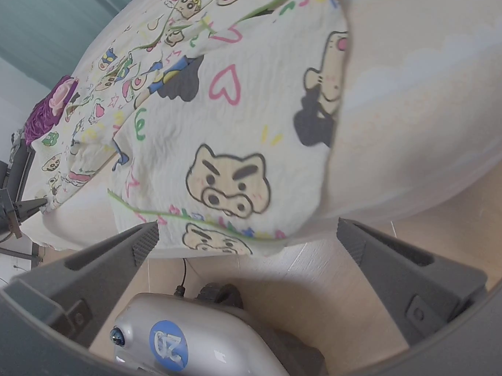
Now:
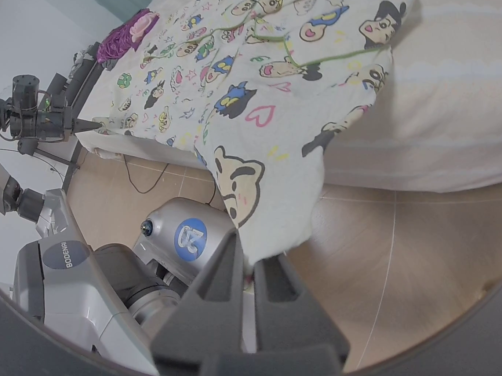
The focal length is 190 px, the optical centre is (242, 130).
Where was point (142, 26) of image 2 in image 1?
[61, 96]
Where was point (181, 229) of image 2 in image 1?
[154, 336]
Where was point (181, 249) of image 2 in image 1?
[163, 359]
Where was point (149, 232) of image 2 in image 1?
[122, 342]
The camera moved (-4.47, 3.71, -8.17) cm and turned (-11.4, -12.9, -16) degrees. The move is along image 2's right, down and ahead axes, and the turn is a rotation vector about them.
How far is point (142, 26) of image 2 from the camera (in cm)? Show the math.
Same point in image 1: (61, 96)
Lens distortion: too large to triangulate
Depth ~ 68.0 cm
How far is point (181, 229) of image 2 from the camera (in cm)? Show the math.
Same point in image 1: (154, 336)
Lens distortion: too large to triangulate
Depth ~ 39.2 cm
